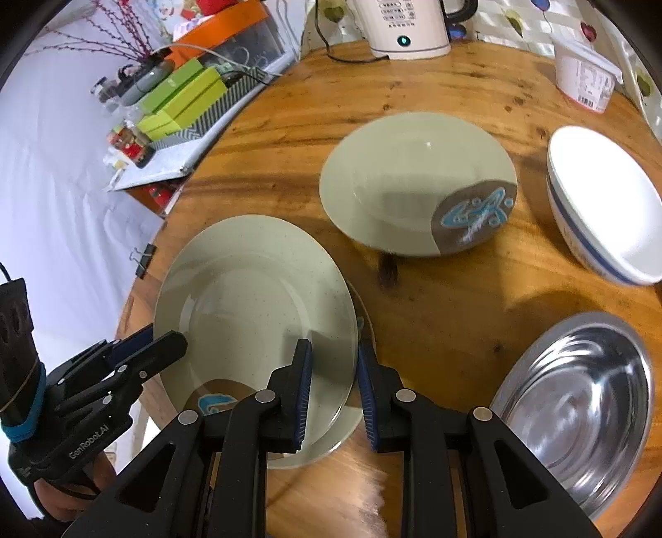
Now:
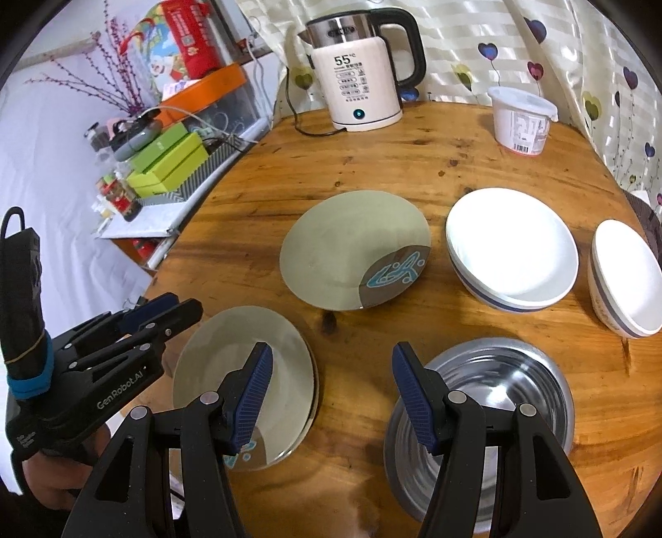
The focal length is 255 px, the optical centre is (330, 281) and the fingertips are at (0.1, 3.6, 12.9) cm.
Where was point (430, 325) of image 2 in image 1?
[517, 285]
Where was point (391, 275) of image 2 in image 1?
[472, 214]
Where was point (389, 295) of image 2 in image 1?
[471, 239]
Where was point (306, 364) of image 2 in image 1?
[358, 331]
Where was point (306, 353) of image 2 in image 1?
[358, 318]
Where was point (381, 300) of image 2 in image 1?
[462, 245]
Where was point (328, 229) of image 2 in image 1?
[382, 152]
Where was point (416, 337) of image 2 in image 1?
[502, 300]
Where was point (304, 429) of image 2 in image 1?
[354, 421]
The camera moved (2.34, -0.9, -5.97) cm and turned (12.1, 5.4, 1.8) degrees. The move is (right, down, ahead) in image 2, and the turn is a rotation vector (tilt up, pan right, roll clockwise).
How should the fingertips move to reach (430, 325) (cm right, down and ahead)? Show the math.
Same point in image 1: (517, 285)
Lens distortion: too large to triangulate
Depth by eye ≈ 19.5 cm
Right of the camera ≈ 8.2 cm
Down from the camera ≈ 3.6 cm
From the fingertips = (right, down, depth) - fingertips = (8.2, 3.6, 19.5) - (0.1, 3.6, 12.9) = (8.1, 0.0, 6.6) cm
Between the fingers? no
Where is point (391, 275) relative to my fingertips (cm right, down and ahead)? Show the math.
Same point in image 1: (472, 214)
Lens distortion: too large to triangulate
Depth by eye ≈ 21.4 cm
Right of the camera = (x - centre x) · depth / focal length = (391 - 330) · 21.4 / 255 = 5.1 cm
Down from the camera = (y - centre y) · depth / focal length = (275 - 281) · 21.4 / 255 = -0.5 cm
From the fingertips = (right, down, depth) - fingertips = (5.1, -0.5, 21.4) - (0.1, 3.6, 12.9) = (5.0, -4.1, 8.5) cm
Between the fingers? no
